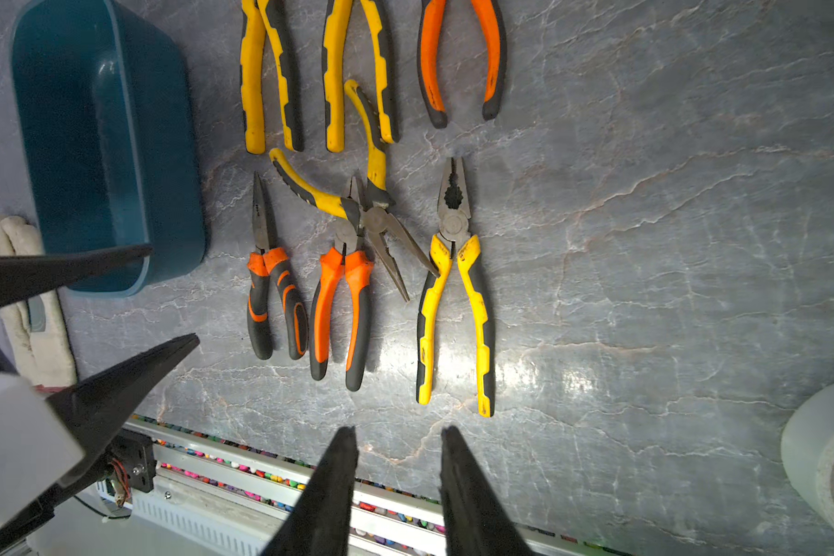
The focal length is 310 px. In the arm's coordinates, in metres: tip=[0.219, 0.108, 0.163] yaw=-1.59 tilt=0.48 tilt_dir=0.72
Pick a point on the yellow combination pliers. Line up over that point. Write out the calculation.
Yellow combination pliers: pixel (452, 240)
Spot straight below the gripper: (463, 317)
Gap right in the picture: about -0.008 m
Gap up in the picture: about 0.056 m
Picture right, in the arm's axes = (cos(yaw), sin(yaw)) = (cos(-1.59), sin(-1.59)) = (-0.019, -1.000)
Picture up, in the arm's axes = (-sin(yaw), cos(yaw)) = (1.000, -0.019)
Move = gap right * picture right + gap up * picture up = -0.008 * (-0.019, -1.000) + 0.056 * (1.000, -0.019) = (0.056, 0.007) m
Goal = tip + move = (0.219, 0.108) + (0.056, 0.007) = (0.275, 0.115) m
Length of the move = sqrt(0.056^2 + 0.007^2) = 0.056 m
Already lined up (within 0.02 m)? 0.056 >= 0.02, so no
